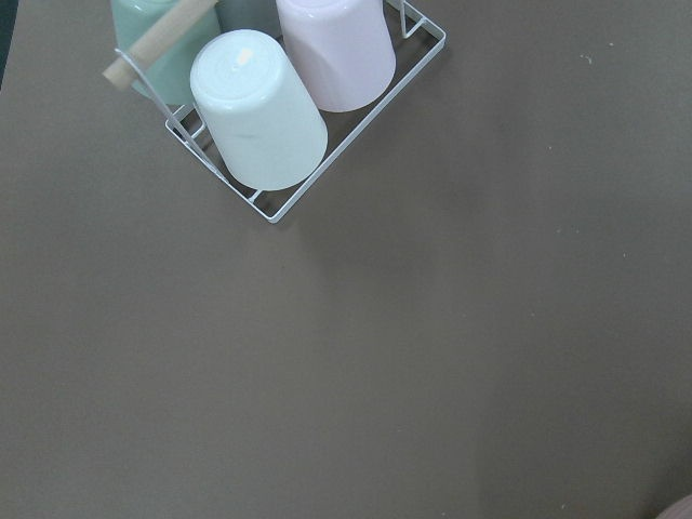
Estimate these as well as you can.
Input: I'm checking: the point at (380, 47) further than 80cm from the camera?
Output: no
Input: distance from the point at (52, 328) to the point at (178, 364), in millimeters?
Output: 114mm
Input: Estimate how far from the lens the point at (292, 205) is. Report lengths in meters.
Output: 0.433m
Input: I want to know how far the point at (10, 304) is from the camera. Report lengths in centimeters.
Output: 42.8cm
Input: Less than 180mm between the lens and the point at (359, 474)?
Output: no
